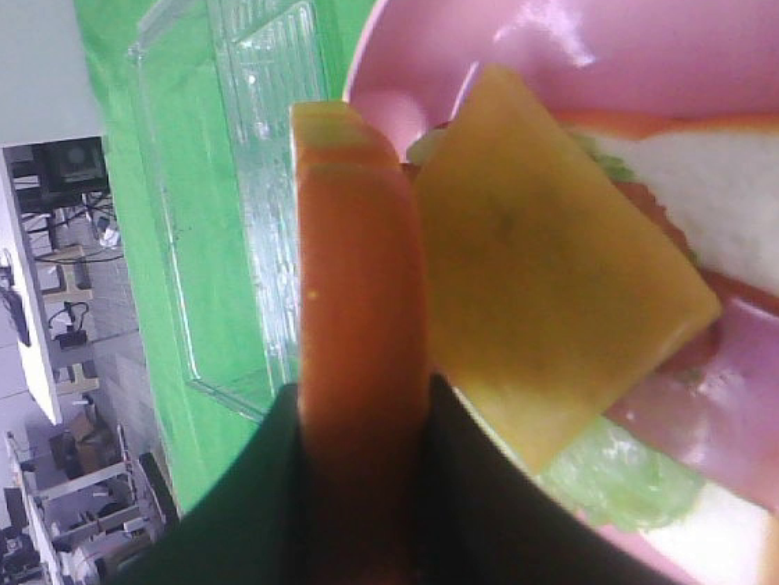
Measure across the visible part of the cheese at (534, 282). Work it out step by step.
True span ≈ 7.5 cm
Edge pixels: (428, 163), (628, 386)
Span in pixels = √((628 − 428)² + (386 − 163)²) = 300 px
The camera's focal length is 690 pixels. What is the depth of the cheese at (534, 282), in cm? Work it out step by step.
Distance = focal length × true span / span in pixels = 690 × 7.5 / 300 = 17.2 cm
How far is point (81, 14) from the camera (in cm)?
63.1
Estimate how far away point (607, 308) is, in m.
0.148
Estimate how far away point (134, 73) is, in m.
0.378
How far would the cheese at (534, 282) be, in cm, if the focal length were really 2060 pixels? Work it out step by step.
Distance = focal length × true span / span in pixels = 2060 × 7.5 / 300 = 51.5 cm
